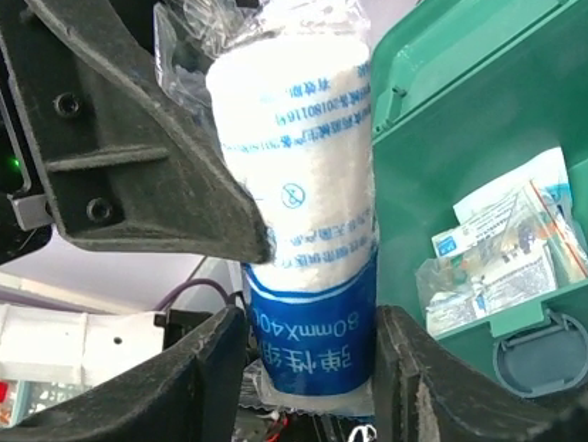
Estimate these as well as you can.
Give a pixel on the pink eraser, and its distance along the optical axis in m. I can't tell, because I don't see any pink eraser.
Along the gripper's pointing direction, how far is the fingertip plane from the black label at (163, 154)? I don't see a black label.
